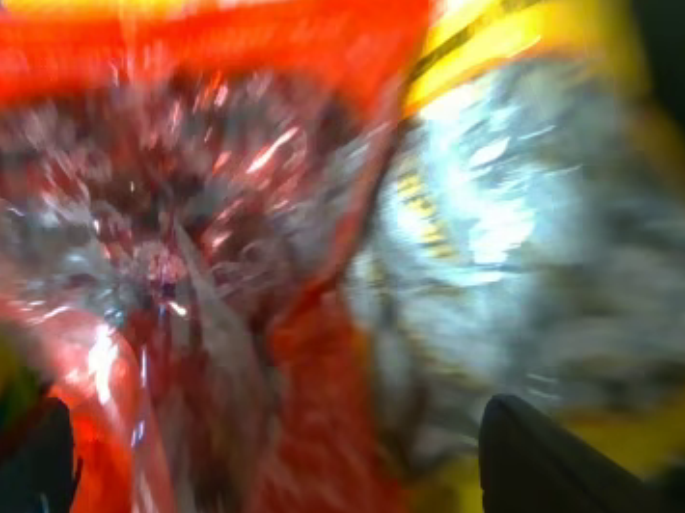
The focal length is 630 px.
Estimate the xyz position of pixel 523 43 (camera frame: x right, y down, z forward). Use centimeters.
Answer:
(3.1, -3.8, 11.2)

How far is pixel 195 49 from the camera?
0.093m

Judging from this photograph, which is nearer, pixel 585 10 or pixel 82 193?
pixel 82 193

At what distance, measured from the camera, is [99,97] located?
0.293 feet

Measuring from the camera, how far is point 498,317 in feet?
0.416

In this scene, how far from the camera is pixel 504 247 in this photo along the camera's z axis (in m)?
0.124

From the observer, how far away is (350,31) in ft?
0.336

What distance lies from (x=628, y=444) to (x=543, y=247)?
0.044 meters

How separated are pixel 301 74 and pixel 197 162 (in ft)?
0.074

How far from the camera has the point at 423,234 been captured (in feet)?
0.400

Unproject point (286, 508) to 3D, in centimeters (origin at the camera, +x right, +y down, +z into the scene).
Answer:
(-1.0, 4.5, 11.4)

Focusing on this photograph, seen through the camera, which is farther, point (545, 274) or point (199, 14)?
point (545, 274)

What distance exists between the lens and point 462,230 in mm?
122

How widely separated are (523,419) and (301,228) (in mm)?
47

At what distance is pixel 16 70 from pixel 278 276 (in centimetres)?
5.5

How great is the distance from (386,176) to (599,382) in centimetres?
5.9

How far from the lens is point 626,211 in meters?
0.125

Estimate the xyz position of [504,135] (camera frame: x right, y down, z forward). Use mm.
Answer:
(29, -22, 118)

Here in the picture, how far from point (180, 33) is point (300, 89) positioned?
0.070 ft

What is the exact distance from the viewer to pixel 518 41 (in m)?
0.112

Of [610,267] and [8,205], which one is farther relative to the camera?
[610,267]
